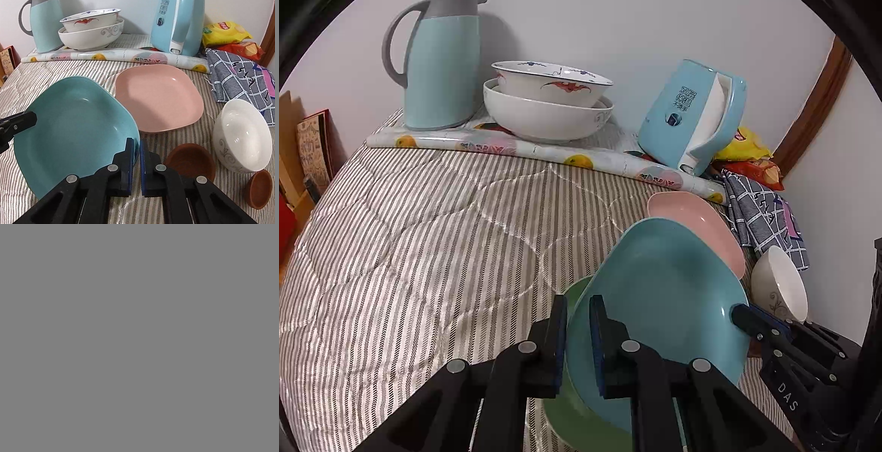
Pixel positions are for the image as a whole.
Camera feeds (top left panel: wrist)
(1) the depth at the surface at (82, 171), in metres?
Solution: 0.141 m
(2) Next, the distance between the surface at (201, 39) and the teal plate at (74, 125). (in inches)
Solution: 15.3 in
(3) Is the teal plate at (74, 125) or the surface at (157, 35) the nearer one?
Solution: The teal plate at (74, 125)
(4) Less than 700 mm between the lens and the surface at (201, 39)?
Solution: Yes
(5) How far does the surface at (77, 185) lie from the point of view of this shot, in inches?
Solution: 2.4 in
